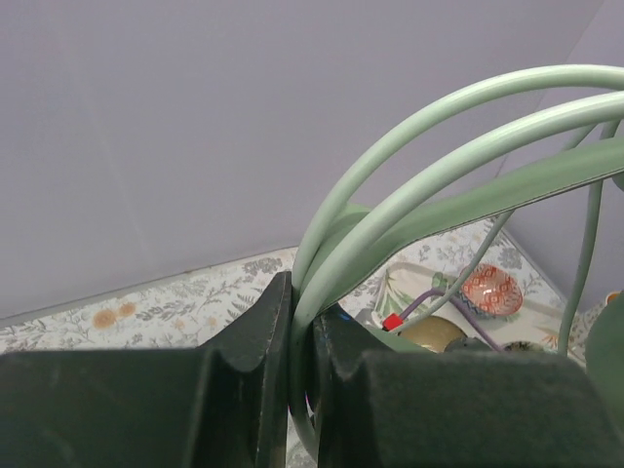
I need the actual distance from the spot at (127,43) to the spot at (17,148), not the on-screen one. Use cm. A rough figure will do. 20 cm
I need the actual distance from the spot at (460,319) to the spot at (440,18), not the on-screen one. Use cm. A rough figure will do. 52 cm
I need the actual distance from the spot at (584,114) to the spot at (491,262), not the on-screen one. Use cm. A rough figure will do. 83 cm
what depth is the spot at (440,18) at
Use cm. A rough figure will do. 56 cm
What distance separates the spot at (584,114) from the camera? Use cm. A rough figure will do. 8 cm
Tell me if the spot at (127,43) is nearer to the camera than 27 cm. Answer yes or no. No
